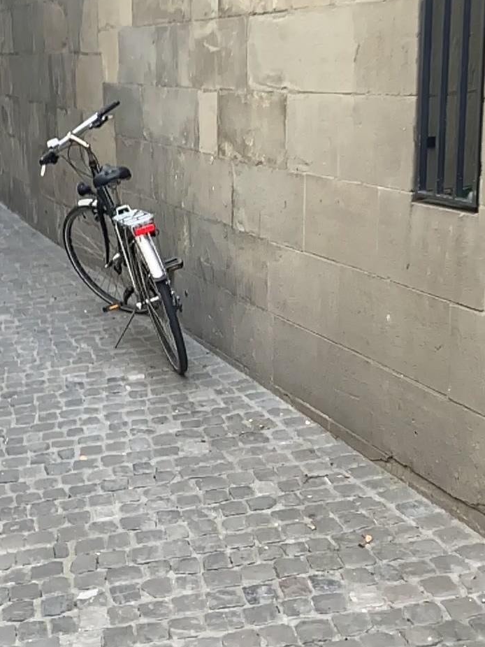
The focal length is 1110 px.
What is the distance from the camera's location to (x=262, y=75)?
4.38 m

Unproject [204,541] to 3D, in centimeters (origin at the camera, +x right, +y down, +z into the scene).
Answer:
(-11, 65, 335)

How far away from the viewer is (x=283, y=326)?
4442mm

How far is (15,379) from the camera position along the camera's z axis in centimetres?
492

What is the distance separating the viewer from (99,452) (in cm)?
406

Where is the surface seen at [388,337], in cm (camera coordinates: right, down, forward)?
(48, 4, 372)

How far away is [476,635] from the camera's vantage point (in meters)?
2.78

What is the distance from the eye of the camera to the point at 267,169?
443cm

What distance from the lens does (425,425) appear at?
3.57m

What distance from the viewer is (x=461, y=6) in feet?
11.1

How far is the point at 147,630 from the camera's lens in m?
2.88

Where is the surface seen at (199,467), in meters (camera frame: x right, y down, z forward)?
(-0.15, 0.50, 3.88)
